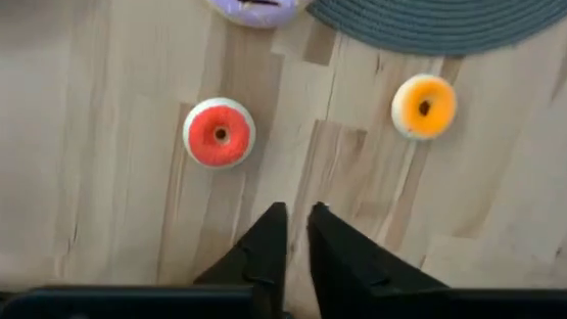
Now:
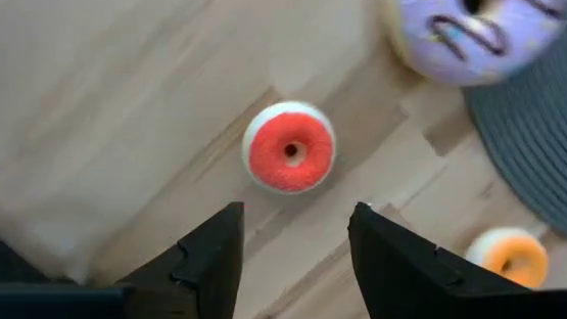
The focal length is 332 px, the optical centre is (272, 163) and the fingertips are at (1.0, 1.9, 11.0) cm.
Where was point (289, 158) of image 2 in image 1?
[223, 139]
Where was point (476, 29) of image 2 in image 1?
out of view
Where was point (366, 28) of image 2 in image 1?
[211, 18]
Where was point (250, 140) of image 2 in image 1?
[188, 146]
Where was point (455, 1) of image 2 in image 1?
out of view
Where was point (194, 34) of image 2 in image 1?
[112, 103]
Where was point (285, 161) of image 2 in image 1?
[220, 143]
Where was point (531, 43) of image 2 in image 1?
out of view
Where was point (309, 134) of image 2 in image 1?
[220, 118]
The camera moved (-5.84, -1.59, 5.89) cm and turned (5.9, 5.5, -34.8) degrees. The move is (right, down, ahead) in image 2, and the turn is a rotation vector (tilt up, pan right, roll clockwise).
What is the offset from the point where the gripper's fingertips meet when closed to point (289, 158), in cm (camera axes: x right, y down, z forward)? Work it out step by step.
In image 1: (223, 139)
Lens distortion: small
Corrected for the turn = (223, 139) rotated by (-5.9, -5.5, 34.8) degrees = (205, 138)
Shift in x = 205 - 289 = -84 px
Pixels from centre = 205 - 272 = -67 px
Depth = (focal length * move right - pixels from centre * move ahead) / shift = (332 * (-5.84) - (-67) * 5.89) / (-84) = (-1938.88 - (-394.63)) / (-84) = -1544.25 / (-84) = 18.4 cm
Right of the camera = (x - centre x) * depth / focal length = (289 - 272) * 18.4 / 332 = 0.9 cm
Down from the camera = (y - centre y) * depth / focal length = (158 - 163) * 18.4 / 332 = -0.3 cm
From the fingertips = (right, down, depth) - fingertips = (0.9, -0.3, 18.4) - (1.0, 1.9, 11.0) = (-0.1, -2.2, 7.4) cm
Is that point where the fingertips would close? no
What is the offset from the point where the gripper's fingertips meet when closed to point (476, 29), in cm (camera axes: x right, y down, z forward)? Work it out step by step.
In image 1: out of view, so can't triangulate
Depth ~ 15.5 cm
Right of the camera ~ 9.7 cm
Down from the camera ~ -6.3 cm
From the fingertips = (right, down, depth) - fingertips = (9.7, -6.3, 15.5) - (1.0, 1.9, 11.0) = (8.7, -8.2, 4.5) cm
Is that point where the fingertips would close? no
